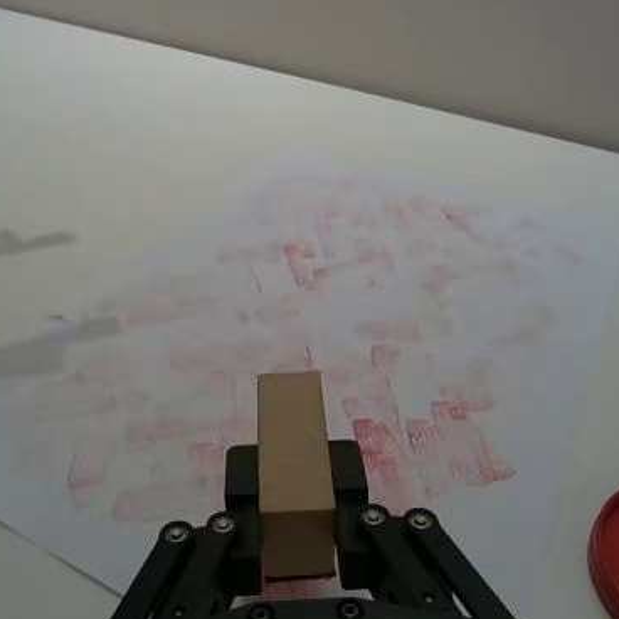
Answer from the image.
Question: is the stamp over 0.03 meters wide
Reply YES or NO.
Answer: NO.

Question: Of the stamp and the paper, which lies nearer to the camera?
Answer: The stamp.

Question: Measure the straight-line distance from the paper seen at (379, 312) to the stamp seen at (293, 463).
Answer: 0.140 meters.

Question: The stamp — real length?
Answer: 0.050 meters.

